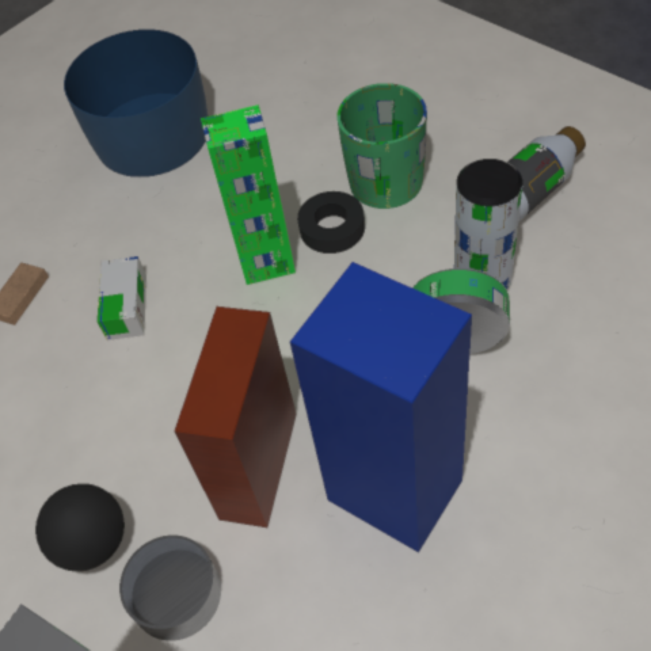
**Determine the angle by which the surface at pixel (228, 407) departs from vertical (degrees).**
Approx. 90°.

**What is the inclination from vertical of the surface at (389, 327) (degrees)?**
Approx. 90°.

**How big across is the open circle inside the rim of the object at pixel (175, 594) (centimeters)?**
Approx. 7 centimeters.

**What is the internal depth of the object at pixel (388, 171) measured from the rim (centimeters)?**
Approx. 9 centimeters.

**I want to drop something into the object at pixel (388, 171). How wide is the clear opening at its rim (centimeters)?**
Approx. 8 centimeters.

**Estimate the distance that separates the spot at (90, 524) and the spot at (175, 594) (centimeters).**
Approx. 9 centimeters.

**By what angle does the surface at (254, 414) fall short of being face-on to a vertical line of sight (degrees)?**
Approx. 90°.

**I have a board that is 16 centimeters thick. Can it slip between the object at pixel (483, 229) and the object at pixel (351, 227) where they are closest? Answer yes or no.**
No.

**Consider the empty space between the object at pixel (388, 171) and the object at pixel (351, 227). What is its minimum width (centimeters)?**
Approx. 1 centimeter.

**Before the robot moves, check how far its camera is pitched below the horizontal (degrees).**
Approx. 54°.

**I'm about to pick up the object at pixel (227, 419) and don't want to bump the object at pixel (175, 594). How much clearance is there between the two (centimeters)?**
Approx. 3 centimeters.

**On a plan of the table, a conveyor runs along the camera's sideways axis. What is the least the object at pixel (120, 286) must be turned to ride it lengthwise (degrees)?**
Approx. 85°.

